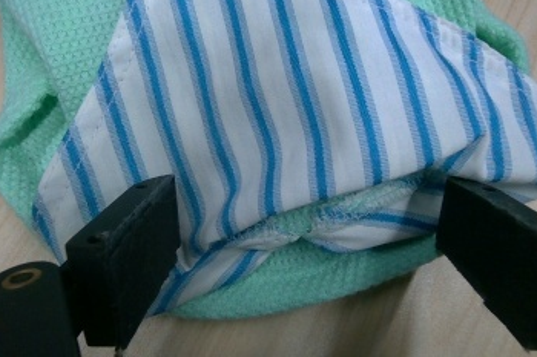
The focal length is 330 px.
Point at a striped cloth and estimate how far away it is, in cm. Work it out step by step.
Pixel: (296, 97)
Endpoints: (42, 181), (491, 49)
Size in pixels = √((491 - 42)² + (181 - 49)²) = 468 px
Actual size ≈ 12.4 cm
Distance = focal length × actual size / size in pixels = 330 × 12.4 / 468 = 8.7 cm
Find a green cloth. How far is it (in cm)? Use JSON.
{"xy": [59, 22], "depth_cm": 9.7}
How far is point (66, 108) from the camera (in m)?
0.094
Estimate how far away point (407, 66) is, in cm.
8.3
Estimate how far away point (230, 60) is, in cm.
8.7
